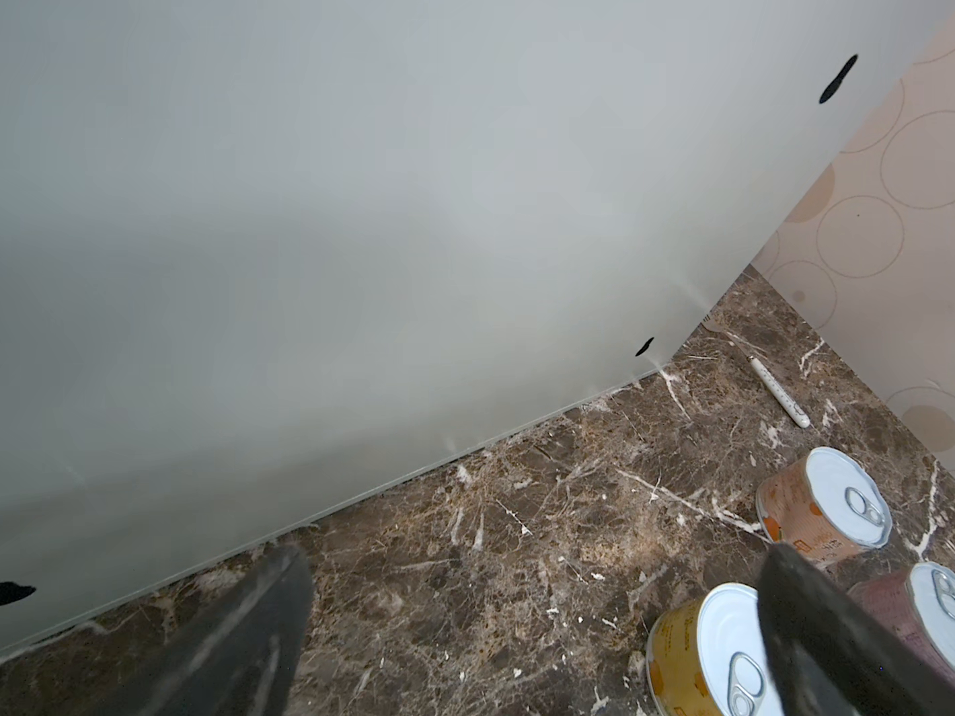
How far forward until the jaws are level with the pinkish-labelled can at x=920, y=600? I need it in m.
0.137 metres
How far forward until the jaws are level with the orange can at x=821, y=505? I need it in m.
0.183 metres
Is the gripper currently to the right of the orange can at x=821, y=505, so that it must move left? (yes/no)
no
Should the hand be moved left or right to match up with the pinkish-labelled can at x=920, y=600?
right
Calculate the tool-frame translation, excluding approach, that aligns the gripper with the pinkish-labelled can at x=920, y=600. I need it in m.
0.279 metres right, 0.226 metres down
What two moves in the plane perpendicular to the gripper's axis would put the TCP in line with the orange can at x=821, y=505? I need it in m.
0.225 metres right, 0.189 metres down
